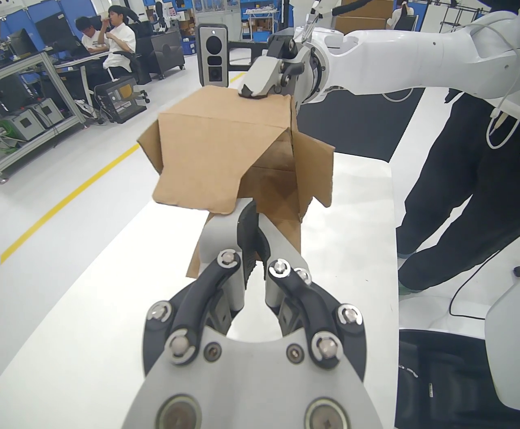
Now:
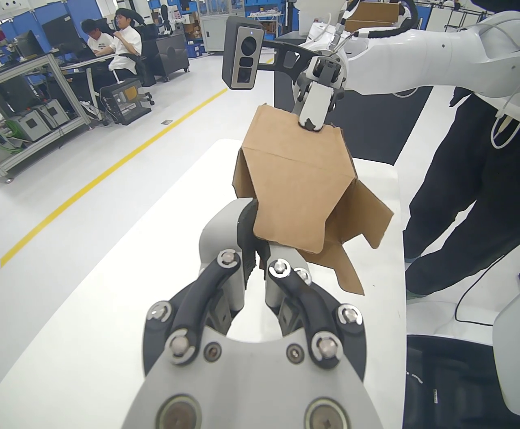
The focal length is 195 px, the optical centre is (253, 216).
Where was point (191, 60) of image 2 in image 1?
[186, 57]
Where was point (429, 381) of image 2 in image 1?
[425, 375]
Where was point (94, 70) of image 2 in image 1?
[88, 68]
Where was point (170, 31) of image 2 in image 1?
[165, 28]
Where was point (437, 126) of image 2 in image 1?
[432, 123]
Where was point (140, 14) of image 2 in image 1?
[135, 11]
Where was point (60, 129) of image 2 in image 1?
[54, 128]
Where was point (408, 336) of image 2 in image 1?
[402, 330]
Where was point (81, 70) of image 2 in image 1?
[75, 69]
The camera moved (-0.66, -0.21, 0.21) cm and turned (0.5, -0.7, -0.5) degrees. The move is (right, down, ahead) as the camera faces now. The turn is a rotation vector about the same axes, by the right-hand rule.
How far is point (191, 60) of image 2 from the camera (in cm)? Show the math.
Match in image 1: (186, 57)
Lens distortion: too large to triangulate
Depth ≈ 464.1 cm
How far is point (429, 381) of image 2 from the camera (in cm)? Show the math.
Match in image 1: (425, 375)
Lens distortion: too large to triangulate
Depth ≈ 54.7 cm
